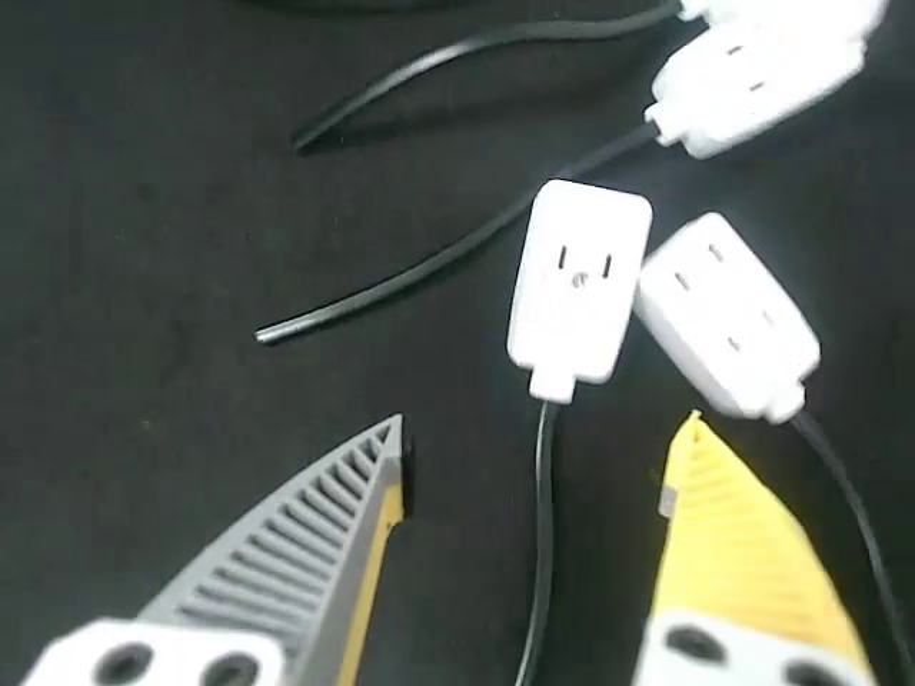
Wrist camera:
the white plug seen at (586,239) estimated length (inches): 2.3
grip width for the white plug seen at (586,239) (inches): 1.2
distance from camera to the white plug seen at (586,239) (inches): 6.8
